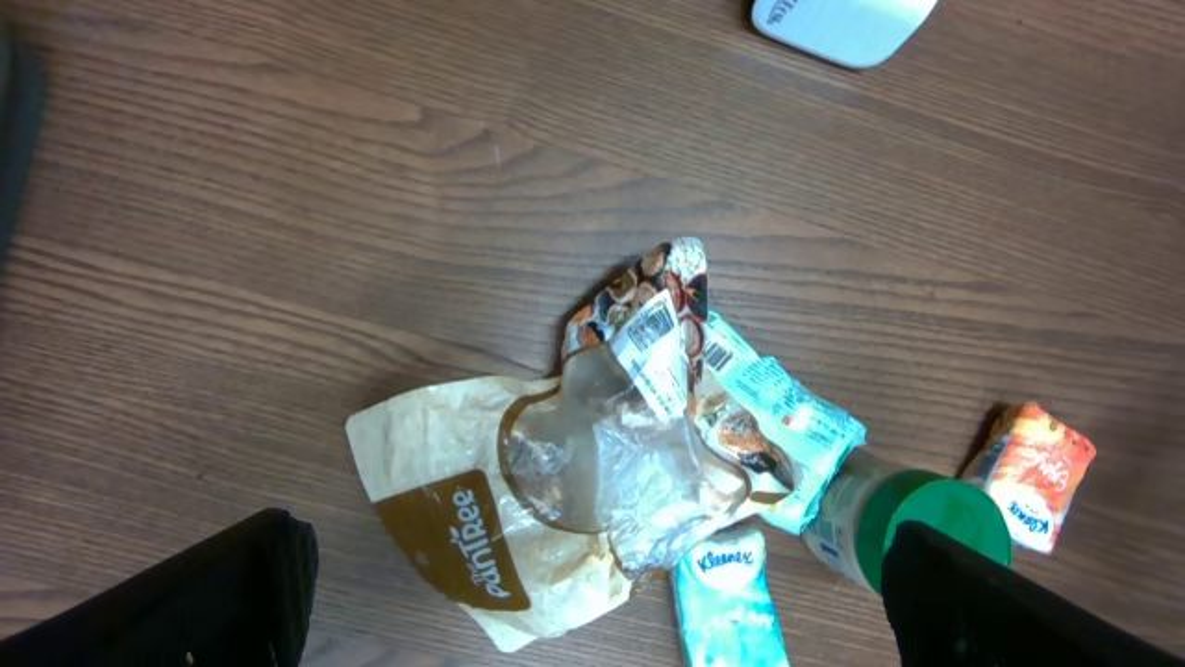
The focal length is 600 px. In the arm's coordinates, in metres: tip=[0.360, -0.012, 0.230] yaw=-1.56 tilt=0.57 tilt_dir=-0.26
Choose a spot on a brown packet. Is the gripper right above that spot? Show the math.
Brown packet: at (548, 484)
Going straight down, the gripper lands at: (525, 442)
Gap right in the image ≈ 0.012 m
Gap up in the image ≈ -0.019 m
Image right, in the arm's axes = (cos(yaw), sin(yaw)) = (cos(-1.56), sin(-1.56)) = (0.011, -1.000)
Image up, in the arm's axes = (-sin(yaw), cos(yaw)) = (1.000, 0.011)
Move = gap right · image right + gap up · image up = 0.012 · (0.011, -1.000) + (-0.019) · (1.000, 0.011) = (-0.019, -0.012) m
Target = tip + move = (0.360, -0.012) + (-0.019, -0.012) = (0.341, -0.024) m
Length of the move = √((-0.019)² + (-0.012)²) = 0.022 m
Lined up (within 0.02 m)? 0.022 ≥ 0.02, so no
